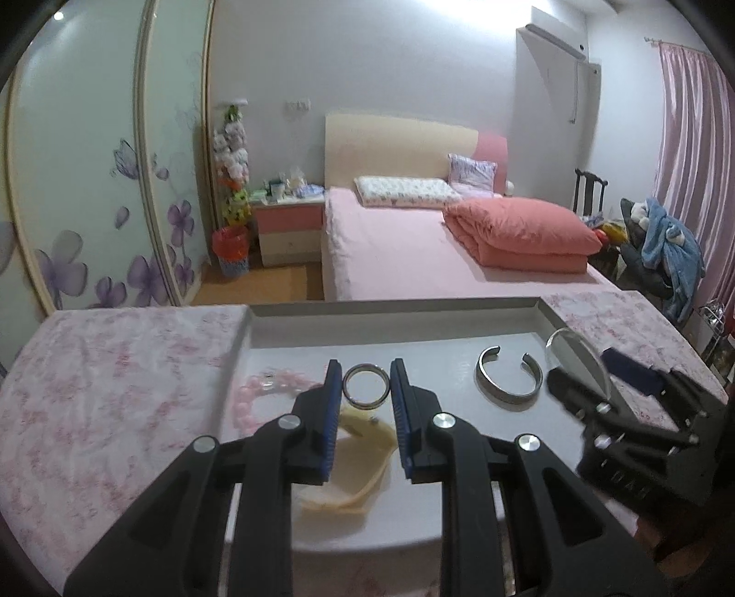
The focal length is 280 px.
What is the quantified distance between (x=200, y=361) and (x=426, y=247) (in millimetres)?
1098

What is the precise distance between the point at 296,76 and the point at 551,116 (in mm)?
2225

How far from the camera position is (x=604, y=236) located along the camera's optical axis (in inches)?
60.15

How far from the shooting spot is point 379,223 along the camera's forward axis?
1398 millimetres

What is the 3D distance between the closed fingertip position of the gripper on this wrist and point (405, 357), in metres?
0.127

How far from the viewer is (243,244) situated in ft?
5.501

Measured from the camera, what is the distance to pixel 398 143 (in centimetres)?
178.2

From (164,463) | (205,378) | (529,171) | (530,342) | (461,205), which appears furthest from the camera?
(529,171)

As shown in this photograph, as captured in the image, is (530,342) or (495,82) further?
(495,82)

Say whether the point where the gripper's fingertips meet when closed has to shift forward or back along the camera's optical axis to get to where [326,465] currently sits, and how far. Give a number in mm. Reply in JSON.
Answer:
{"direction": "back", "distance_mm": 66}

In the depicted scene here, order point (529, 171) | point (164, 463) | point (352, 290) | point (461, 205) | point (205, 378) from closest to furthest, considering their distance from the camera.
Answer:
point (164, 463), point (205, 378), point (352, 290), point (461, 205), point (529, 171)

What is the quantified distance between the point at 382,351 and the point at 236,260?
1686mm

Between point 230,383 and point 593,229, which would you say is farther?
point 593,229

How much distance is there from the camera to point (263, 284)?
1.687 metres

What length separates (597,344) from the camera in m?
0.269

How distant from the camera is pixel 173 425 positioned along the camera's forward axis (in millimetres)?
169

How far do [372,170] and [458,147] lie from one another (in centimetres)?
69.1

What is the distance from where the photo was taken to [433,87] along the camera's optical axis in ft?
5.286

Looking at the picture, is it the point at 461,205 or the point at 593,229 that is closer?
the point at 461,205

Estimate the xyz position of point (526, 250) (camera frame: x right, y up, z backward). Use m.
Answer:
(0.649, 0.199, -1.008)

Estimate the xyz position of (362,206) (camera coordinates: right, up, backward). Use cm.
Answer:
(-2.4, 54.8, -159.8)

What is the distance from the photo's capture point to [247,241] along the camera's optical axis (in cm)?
171.2

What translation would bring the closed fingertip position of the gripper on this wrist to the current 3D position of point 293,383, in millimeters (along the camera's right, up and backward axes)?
(-58, -31, -80)

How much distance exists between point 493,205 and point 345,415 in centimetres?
121.6

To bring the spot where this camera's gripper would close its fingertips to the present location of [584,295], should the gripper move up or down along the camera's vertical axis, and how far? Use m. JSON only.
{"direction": "up", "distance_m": 0.043}

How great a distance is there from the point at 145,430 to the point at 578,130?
3.386 meters

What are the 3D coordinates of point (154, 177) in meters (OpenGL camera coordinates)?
(-1.045, 0.604, -0.996)
